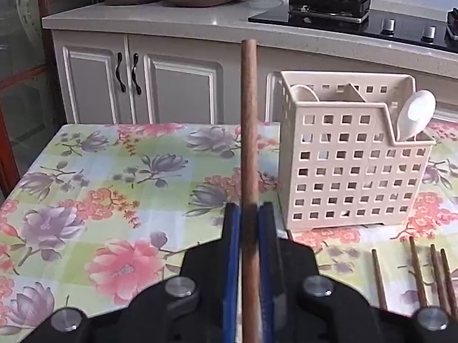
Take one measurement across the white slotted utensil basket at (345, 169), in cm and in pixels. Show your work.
Actual size ≈ 16.2 cm
Opposite edges: (356, 224), (357, 72)
Size in pixels = √((357 - 356)² + (224 - 72)²) = 152 px
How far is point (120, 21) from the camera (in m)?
1.004
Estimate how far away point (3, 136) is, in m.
1.174
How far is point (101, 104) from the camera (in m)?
1.200
